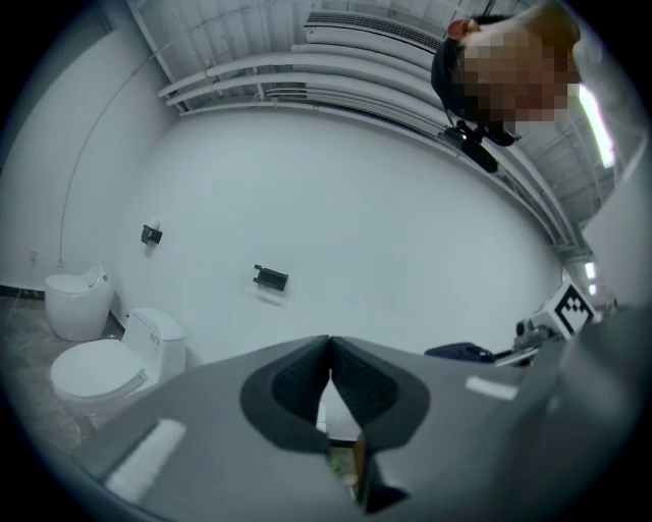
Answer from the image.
### How far away from the viewer does the surface at x=252, y=225 sit? No need to be exact. Reply in plain English.
That's 36 inches.

### Can you tell how far the surface at x=279, y=147 is from the camera? No need to be exact. Reply in plain English.
Depth: 40 inches.

### How far is the surface at x=243, y=289 from me, looking through this camera? No need to be exact. Reply in plain English.
The surface at x=243, y=289 sits about 33 inches away.

### Compute the depth of the surface at x=338, y=330 in camera coordinates. No need to be exact. Reply in plain English.
Estimated at 32 inches.

